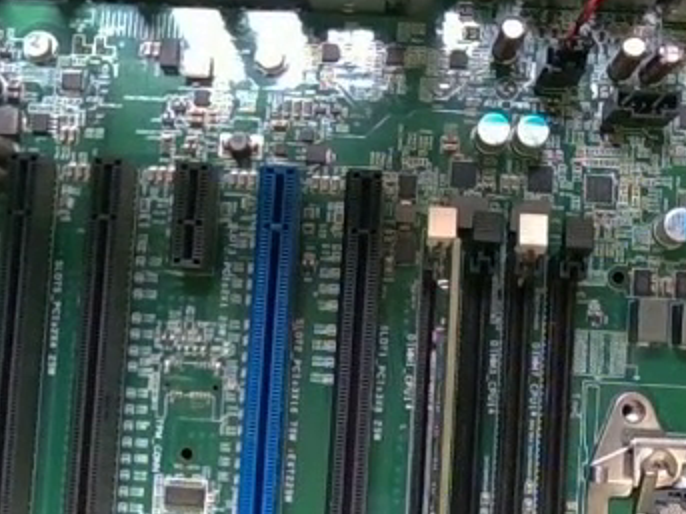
What is the distance between the spot at pixel (651, 467) and the spot at pixel (557, 161), measured point to point? In millimeters, please. Digits only.
=> 78
Give me the depth of the spot at pixel (665, 403). In millimeters, please. Digits only.
=> 185
If I'm looking through this camera, how far away is the spot at pixel (675, 161)? In millimeters, please. Digits only.
=> 195
Range to the spot at pixel (557, 161)? In millimeters, please. Digits only.
=> 196
Please report the distance between the lens and the spot at pixel (581, 301). In millimeters, please. Digits only.
=> 190
If I'm looking through this camera, how far away is the spot at pixel (63, 417)? In millimeters, please. Digits only.
=> 192
From the viewpoint of this shot, is the spot at pixel (595, 439) under 300 mm away?
=> yep
What's the depth of the spot at pixel (651, 467) in this frame? In millimeters, please. Digits only.
=> 180
